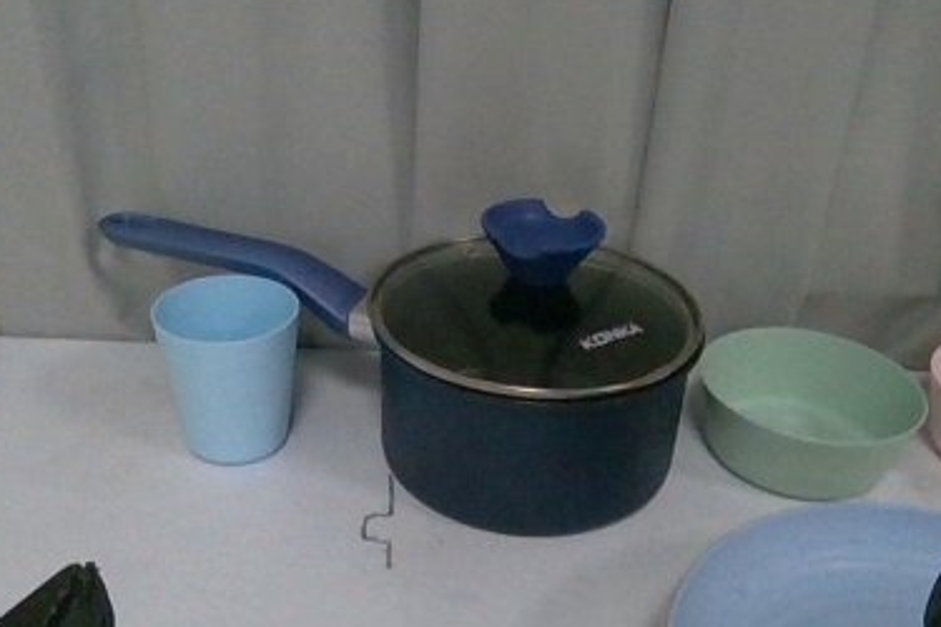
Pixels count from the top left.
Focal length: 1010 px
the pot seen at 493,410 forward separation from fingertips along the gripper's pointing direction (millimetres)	309
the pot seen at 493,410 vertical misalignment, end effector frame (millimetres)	down: 178
